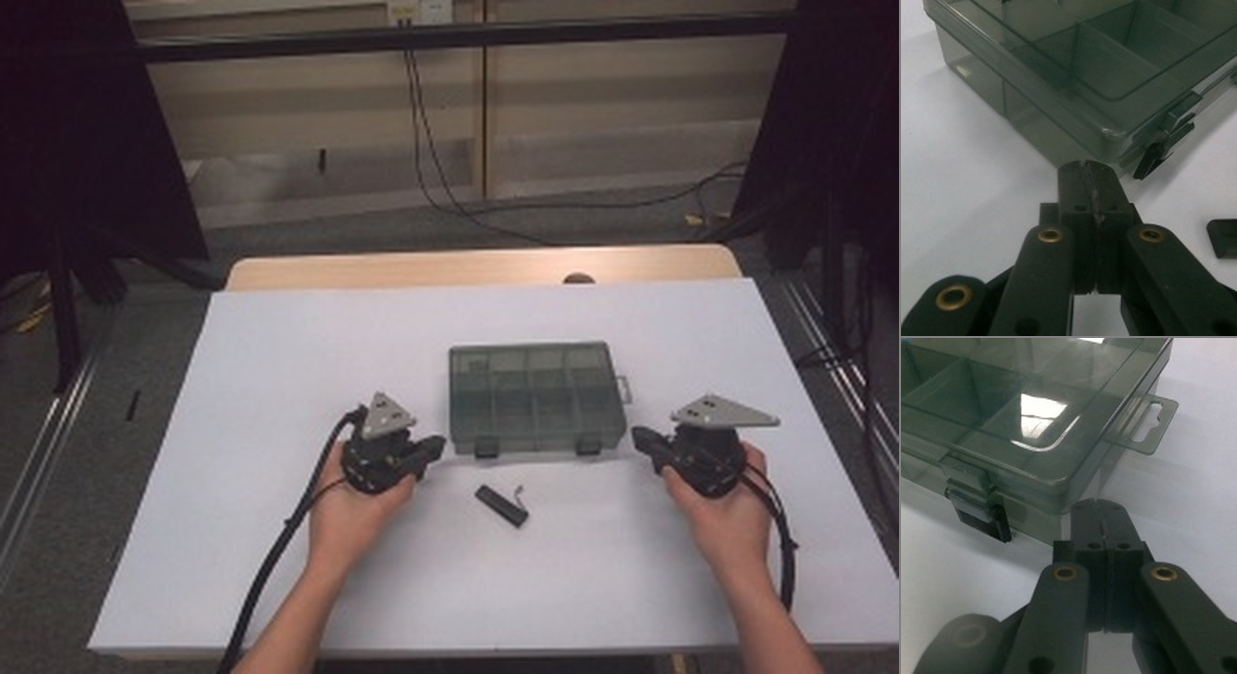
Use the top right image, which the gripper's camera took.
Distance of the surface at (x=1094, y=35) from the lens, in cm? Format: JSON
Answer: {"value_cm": 14.5}
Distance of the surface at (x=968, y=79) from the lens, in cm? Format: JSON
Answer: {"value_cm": 16.5}
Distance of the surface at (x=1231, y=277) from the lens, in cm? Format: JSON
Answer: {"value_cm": 12.7}
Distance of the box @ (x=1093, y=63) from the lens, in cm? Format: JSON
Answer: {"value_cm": 12.7}
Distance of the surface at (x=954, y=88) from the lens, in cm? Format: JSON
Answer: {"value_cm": 17.0}
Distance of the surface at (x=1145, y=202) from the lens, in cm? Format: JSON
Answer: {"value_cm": 14.3}
